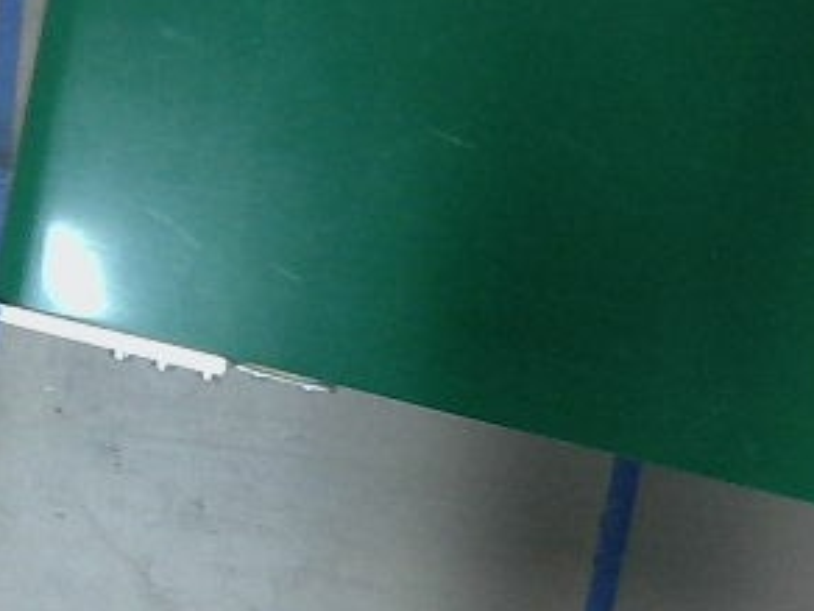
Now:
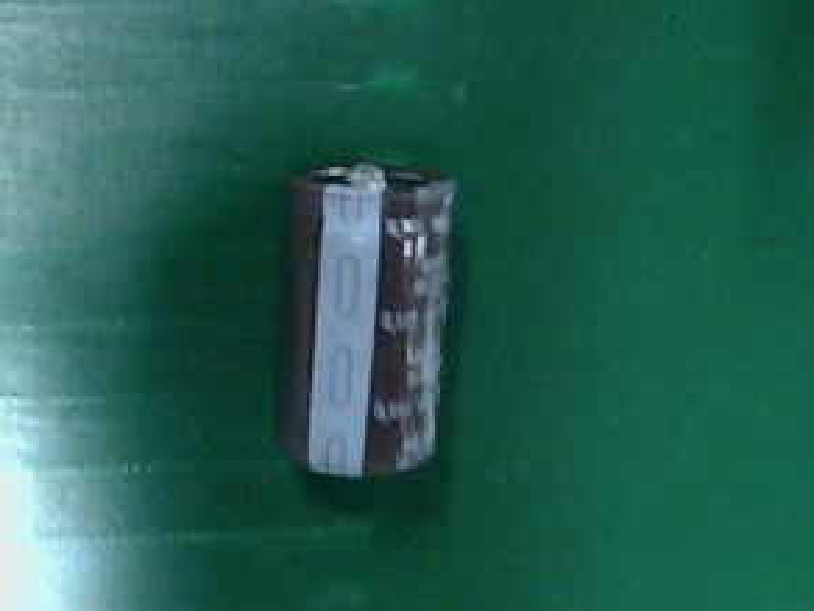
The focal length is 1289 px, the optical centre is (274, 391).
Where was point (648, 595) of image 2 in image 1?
[776, 442]
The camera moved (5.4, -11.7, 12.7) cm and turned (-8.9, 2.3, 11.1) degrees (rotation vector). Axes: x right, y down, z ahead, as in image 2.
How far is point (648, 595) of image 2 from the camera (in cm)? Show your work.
Match in image 1: (776, 442)
Lens distortion: small
With the camera's turn undone = (776, 442) rotated by (8.9, -2.3, -11.1) degrees = (704, 150)
Disparity in y = 150 − 595 = -445 px
Pixels from centre = 150 − 391 = -241 px
Depth = (focal length × move down − pixels from centre × move ahead) ÷ disparity = (1289 × (-11.7) − (-241) × 12.7) ÷ (-445) = (-15081.3 − (-3060.7)) ÷ (-445) = -12020.6 ÷ (-445) = 27.0 cm
